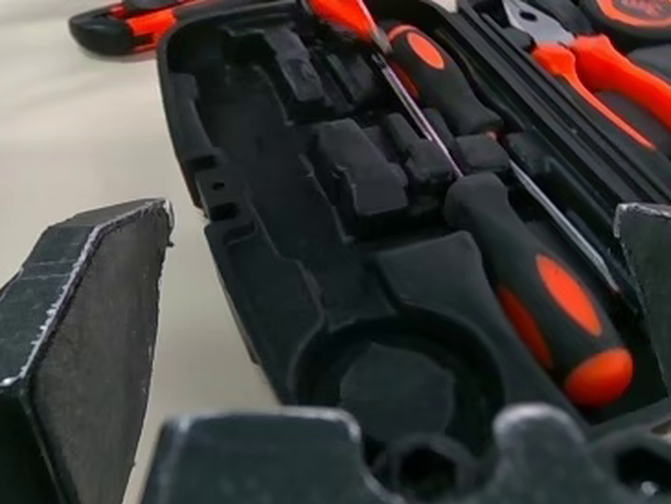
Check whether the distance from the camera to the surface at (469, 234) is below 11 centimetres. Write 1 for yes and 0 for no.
0
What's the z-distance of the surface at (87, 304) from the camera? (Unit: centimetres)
approx. 7.1 centimetres
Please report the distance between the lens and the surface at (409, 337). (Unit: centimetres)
approx. 21.9 centimetres
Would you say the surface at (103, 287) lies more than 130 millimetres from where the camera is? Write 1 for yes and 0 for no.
0
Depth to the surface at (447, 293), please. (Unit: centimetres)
approx. 22.4 centimetres
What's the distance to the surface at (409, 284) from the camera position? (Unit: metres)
approx. 0.226 metres
